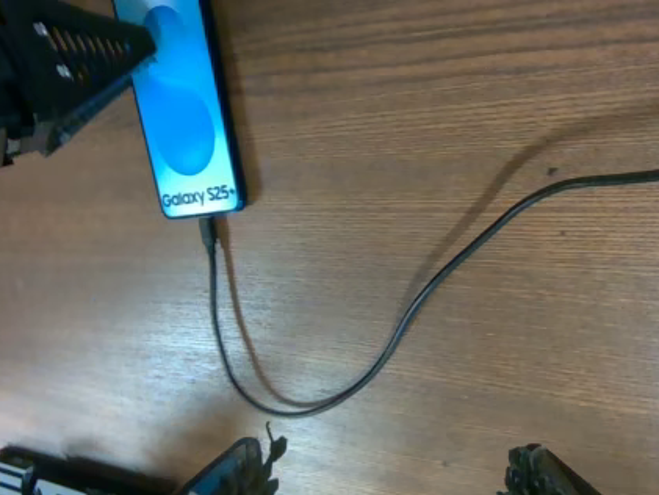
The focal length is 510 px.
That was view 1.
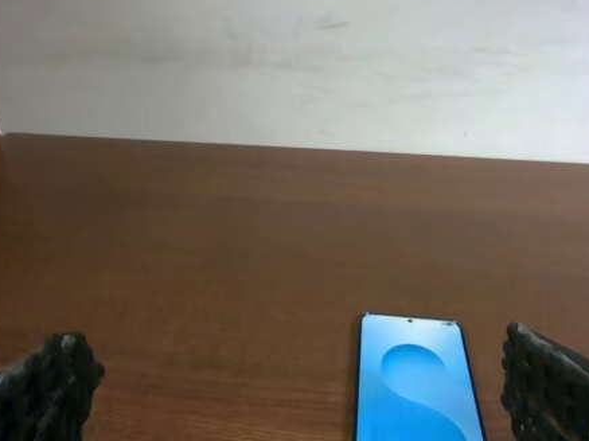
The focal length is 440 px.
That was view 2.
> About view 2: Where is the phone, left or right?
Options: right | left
right
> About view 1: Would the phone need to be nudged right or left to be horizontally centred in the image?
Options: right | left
right
